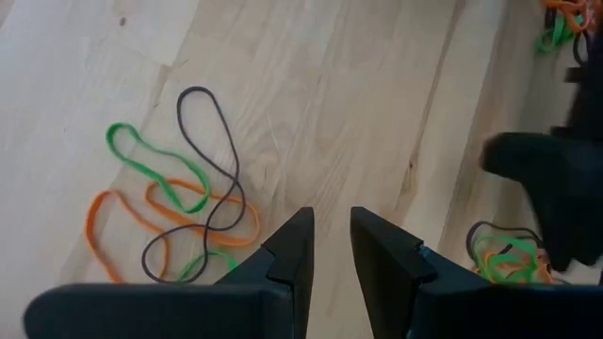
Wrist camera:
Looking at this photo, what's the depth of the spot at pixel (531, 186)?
About 0.176 meters
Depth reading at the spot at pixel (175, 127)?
About 0.201 meters
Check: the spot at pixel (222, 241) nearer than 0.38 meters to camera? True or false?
True
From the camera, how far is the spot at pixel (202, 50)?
About 0.207 meters
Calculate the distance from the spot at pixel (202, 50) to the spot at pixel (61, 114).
About 0.095 meters
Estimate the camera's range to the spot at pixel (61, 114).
About 0.185 meters
